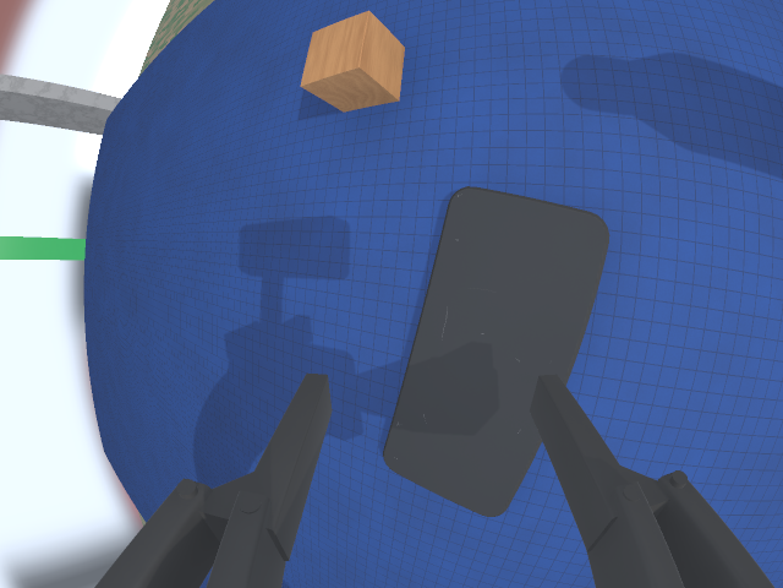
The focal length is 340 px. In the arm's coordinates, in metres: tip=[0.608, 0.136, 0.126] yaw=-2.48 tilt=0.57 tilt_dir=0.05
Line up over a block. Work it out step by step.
Block: pixel (355, 64)
Going straight down, the gripper lands at: (476, 365)
Offset right in the picture ≈ -0.047 m
Offset up in the picture ≈ 0.141 m
Picture right, in the arm's axes = (cos(yaw), sin(yaw)) = (cos(-2.48), sin(-2.48)) = (-0.789, -0.614)
Picture up, in the arm's axes = (-sin(yaw), cos(yaw)) = (0.614, -0.789)
Move = offset right × picture right + offset up × picture up = -0.047 × (-0.789, -0.614) + 0.141 × (0.614, -0.789) = (0.124, -0.082) m
New position = tip + move = (0.608, 0.136) + (0.124, -0.082) = (0.732, 0.054) m
Length of the move = √(0.124² + (-0.082)²) = 0.149 m
Lined up to begin with (within 0.02 m)? 0.149 ≥ 0.02, so no
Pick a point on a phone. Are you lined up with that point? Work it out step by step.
Phone: pixel (493, 342)
Going straight down, the gripper lands at: (476, 365)
Offset right in the picture ≈ 0.007 m
Offset up in the picture ≈ 0.011 m
Picture right, in the arm's axes = (cos(yaw), sin(yaw)) = (cos(-2.48), sin(-2.48)) = (-0.789, -0.614)
Picture up, in the arm's axes = (-sin(yaw), cos(yaw)) = (0.614, -0.789)
Move = offset right × picture right + offset up × picture up = 0.007 × (-0.789, -0.614) + 0.011 × (0.614, -0.789) = (0.001, -0.013) m
New position = tip + move = (0.608, 0.136) + (0.001, -0.013) = (0.609, 0.123) m
Length of the move = √(0.001² + (-0.013)²) = 0.013 m
Lined up (within 0.02 m)? 0.013 < 0.02, so yes
